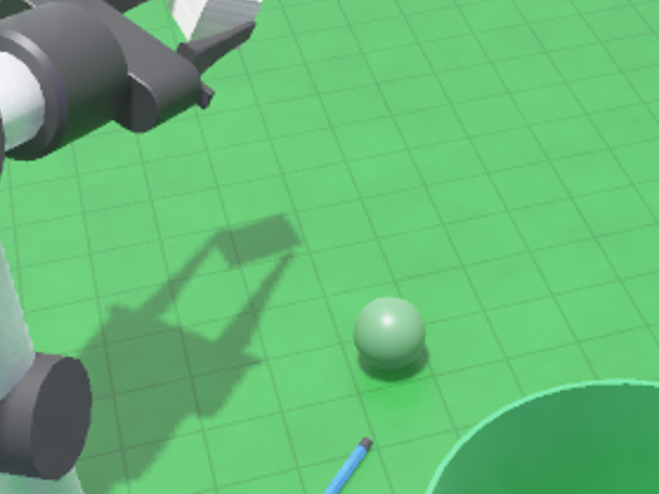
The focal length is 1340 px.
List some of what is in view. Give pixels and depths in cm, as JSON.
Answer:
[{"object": "ball", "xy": [388, 332], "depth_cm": 84.6}]

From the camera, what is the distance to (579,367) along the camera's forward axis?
86.0 cm

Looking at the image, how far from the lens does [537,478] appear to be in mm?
724

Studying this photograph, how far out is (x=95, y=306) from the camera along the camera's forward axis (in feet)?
3.136

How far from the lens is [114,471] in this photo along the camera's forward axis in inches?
32.81
